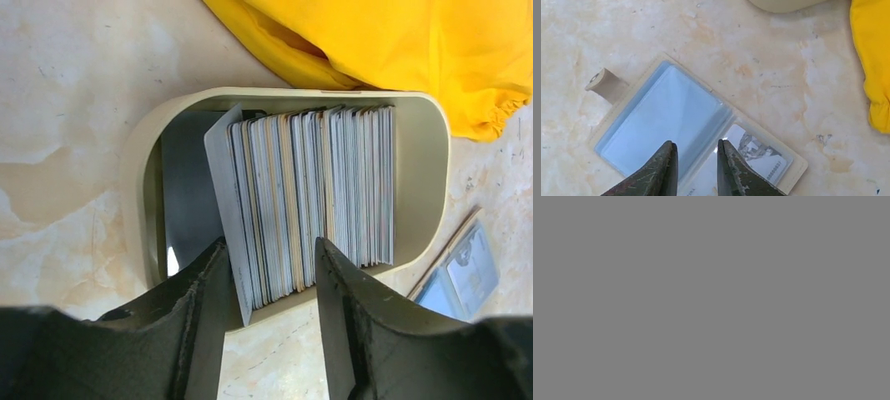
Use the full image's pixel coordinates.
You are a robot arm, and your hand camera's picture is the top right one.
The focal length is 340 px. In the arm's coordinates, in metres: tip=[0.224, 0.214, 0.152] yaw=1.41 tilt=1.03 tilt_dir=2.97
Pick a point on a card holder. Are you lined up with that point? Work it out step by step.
Card holder: at (687, 117)
Where the gripper would land if lowered straight down: (696, 153)
Offset right in the image ~ -0.008 m
Offset up in the image ~ 0.029 m
Image right, in the arm's axes = (cos(yaw), sin(yaw)) = (cos(1.41), sin(1.41)) = (0.160, 0.987)
Image up, in the arm's axes = (-sin(yaw), cos(yaw)) = (-0.987, 0.160)
Move = offset right * image right + offset up * image up = -0.008 * (0.160, 0.987) + 0.029 * (-0.987, 0.160) = (-0.030, -0.003) m
Target = tip + move = (0.224, 0.214) + (-0.030, -0.003) = (0.194, 0.211) m
Length of the move = sqrt((-0.030)**2 + (-0.003)**2) = 0.030 m
Lined up (within 0.02 m)? 0.030 >= 0.02, so no
